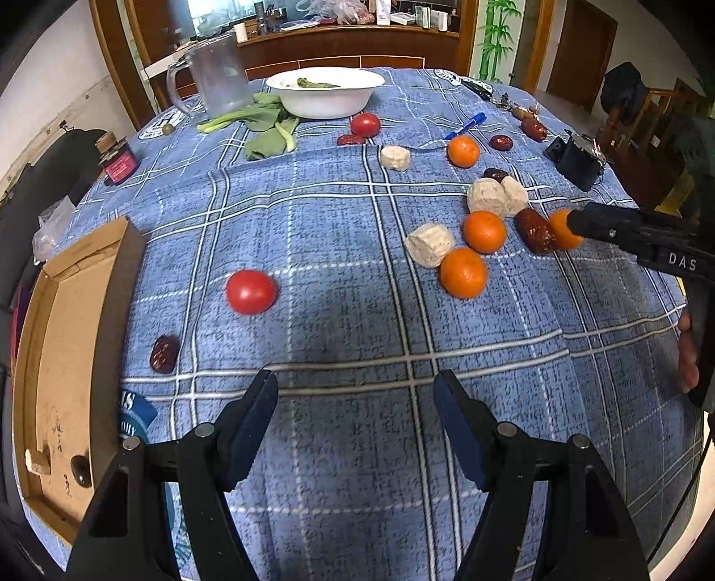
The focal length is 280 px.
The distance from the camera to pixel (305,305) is 17.5 centimetres.
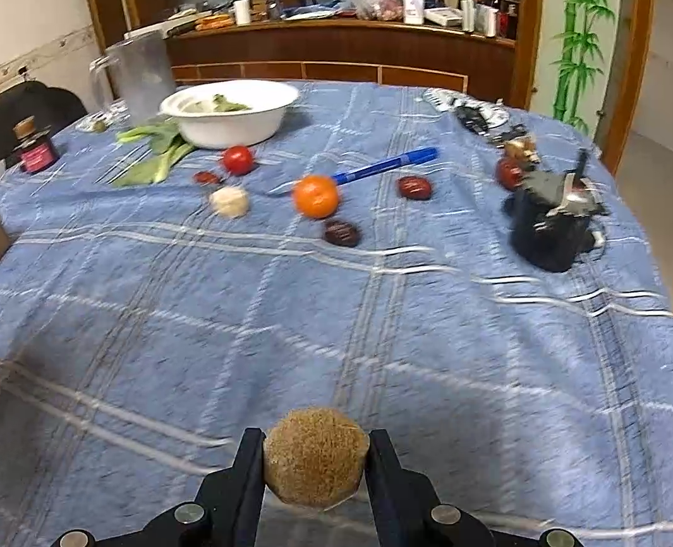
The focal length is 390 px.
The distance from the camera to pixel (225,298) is 23.7 centimetres.
